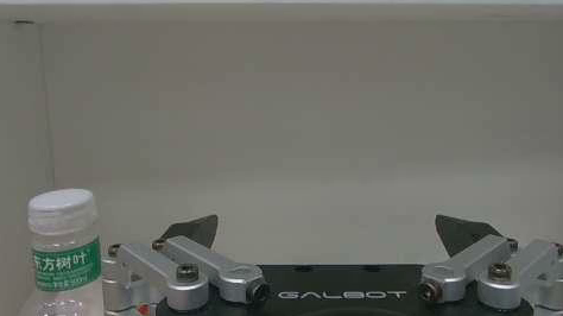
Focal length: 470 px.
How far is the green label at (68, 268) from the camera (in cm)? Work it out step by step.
Real size ≈ 2.6 cm
Opposite edges: (65, 250), (72, 289)
Size in the image = √((72 − 65)² + (289 − 250)²) = 40 px
Depth = focal length × real size ÷ size in the image = 470 × 2.6 ÷ 40 = 30.6 cm
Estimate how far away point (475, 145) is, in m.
0.603
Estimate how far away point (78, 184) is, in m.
0.534
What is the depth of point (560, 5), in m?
0.344
